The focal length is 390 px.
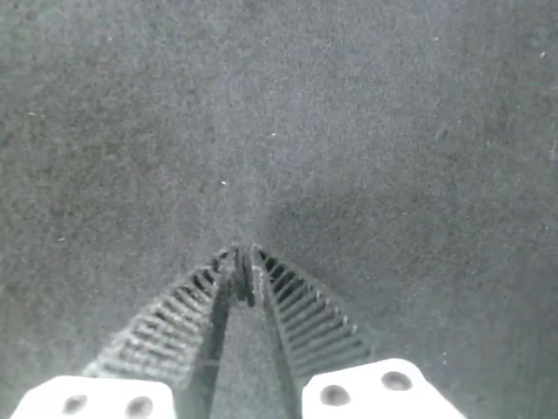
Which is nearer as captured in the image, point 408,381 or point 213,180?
point 408,381

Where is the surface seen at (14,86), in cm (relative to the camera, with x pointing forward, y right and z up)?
(14.2, -9.3, 4.2)

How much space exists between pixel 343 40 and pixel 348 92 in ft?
0.058

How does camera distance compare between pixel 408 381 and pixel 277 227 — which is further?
pixel 277 227

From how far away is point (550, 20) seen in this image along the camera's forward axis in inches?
5.45

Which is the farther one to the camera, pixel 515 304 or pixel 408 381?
pixel 515 304

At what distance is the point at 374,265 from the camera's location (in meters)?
0.146

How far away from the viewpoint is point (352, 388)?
0.232 feet

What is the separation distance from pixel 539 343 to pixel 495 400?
0.027 meters

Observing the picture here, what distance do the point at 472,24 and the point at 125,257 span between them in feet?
0.487

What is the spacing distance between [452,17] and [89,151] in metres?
0.137

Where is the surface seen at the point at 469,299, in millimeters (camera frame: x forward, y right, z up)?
(148, 73, -36)

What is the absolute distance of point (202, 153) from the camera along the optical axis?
143 millimetres

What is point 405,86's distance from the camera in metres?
0.141

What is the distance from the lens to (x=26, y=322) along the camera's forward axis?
0.481 feet

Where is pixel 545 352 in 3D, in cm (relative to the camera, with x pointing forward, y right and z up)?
(14.9, 10.3, -5.6)

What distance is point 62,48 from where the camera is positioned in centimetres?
14.1

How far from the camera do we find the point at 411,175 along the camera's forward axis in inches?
5.65

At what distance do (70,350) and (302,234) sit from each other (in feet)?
0.314

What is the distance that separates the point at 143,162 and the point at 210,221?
0.032 meters

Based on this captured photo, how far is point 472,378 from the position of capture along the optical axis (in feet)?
0.492
